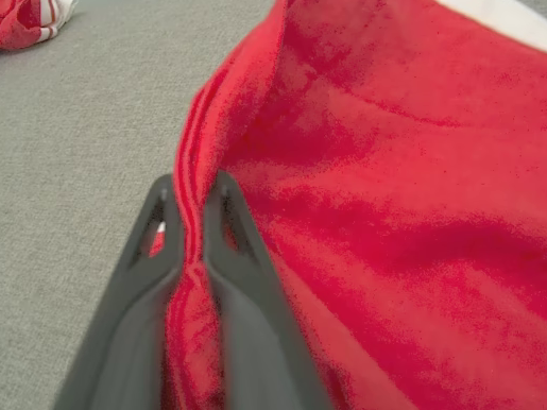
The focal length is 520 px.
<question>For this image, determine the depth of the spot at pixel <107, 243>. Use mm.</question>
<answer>around 253 mm</answer>
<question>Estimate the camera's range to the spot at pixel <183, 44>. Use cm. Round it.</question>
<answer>around 34 cm</answer>
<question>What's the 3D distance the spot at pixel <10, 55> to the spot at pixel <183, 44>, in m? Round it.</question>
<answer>around 0.22 m</answer>
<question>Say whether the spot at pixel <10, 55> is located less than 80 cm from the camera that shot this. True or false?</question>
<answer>true</answer>
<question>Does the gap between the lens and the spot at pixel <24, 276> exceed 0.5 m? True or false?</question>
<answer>false</answer>
